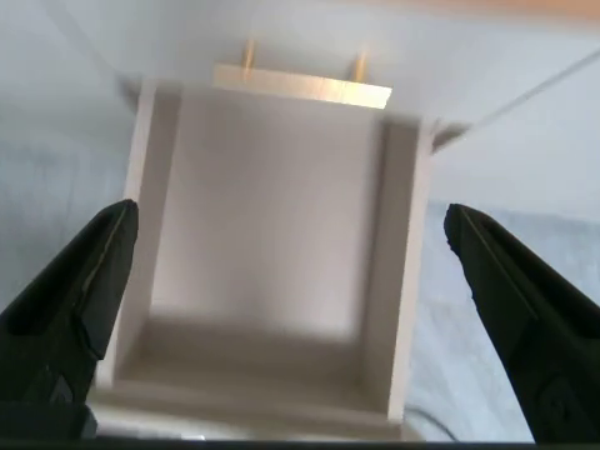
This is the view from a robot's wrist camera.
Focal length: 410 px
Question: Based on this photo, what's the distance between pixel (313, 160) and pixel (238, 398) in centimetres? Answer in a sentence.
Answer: The actual distance between pixel (313, 160) and pixel (238, 398) is close to 34.8 cm.

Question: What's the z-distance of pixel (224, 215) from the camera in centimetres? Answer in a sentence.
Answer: Seen from the camera, pixel (224, 215) lies at a depth of 60.8 cm.

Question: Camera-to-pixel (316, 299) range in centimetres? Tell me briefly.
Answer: The depth of pixel (316, 299) is 61.5 cm.

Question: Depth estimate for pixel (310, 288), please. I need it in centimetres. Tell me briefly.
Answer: The depth of pixel (310, 288) is 61.6 cm.

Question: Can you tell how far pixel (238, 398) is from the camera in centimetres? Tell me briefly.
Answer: The photo places pixel (238, 398) at a depth of 47.9 cm.

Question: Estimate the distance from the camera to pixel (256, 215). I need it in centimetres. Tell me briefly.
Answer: Looking through the camera, pixel (256, 215) is about 61.5 cm away.

